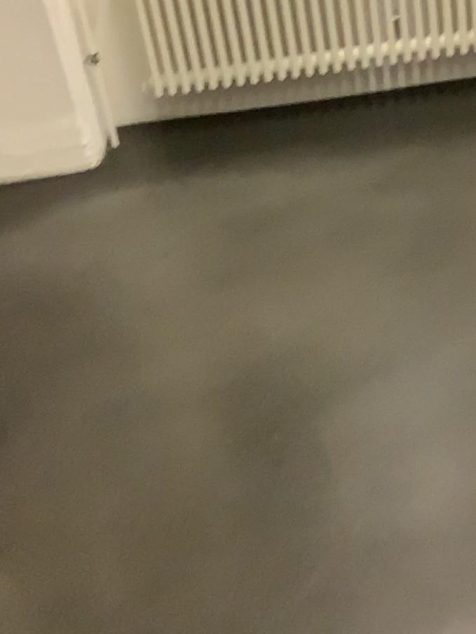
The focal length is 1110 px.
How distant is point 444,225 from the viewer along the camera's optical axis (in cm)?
285

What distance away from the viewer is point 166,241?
3.05 m

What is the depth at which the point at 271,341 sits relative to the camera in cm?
254

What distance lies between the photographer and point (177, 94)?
147 inches

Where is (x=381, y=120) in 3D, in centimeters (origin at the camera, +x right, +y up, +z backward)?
(46, 63, -353)

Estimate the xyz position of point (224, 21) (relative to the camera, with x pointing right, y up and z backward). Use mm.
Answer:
(-45, 950, -3514)

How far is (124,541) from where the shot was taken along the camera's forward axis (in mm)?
2055

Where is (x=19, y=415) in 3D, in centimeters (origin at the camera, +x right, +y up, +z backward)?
(-47, -21, -247)

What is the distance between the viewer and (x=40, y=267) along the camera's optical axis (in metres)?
3.05

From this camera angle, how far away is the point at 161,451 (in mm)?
2269

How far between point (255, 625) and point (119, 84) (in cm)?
227

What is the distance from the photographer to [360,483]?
6.83ft

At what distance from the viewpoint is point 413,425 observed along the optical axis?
7.20ft
